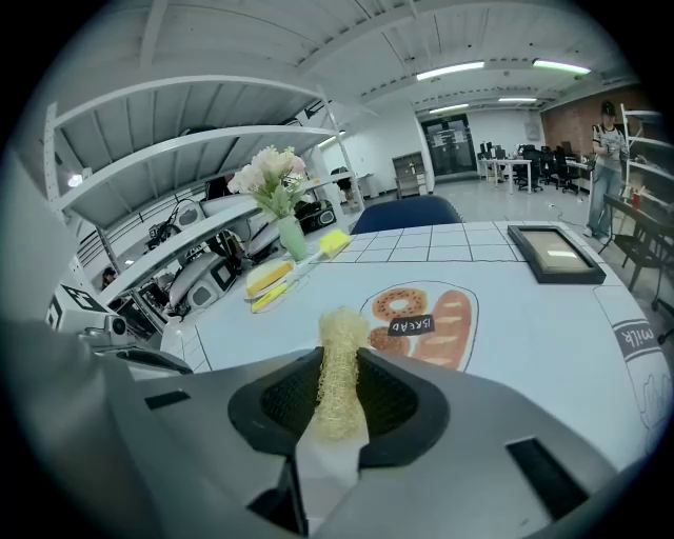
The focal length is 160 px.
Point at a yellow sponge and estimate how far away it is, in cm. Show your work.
Location: (270, 272)
Edge pixels: (246, 287), (287, 261)
Size in pixels = √((287 − 246)² + (287 − 261)²) = 49 px
True size ≈ 10.7 cm
Depth = focal length × true size / size in pixels = 160 × 10.7 / 49 = 34.9 cm
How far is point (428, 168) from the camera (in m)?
3.510
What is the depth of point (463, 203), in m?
2.563
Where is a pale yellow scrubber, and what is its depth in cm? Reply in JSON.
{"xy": [344, 330], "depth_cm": 10.5}
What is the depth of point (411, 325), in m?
0.153
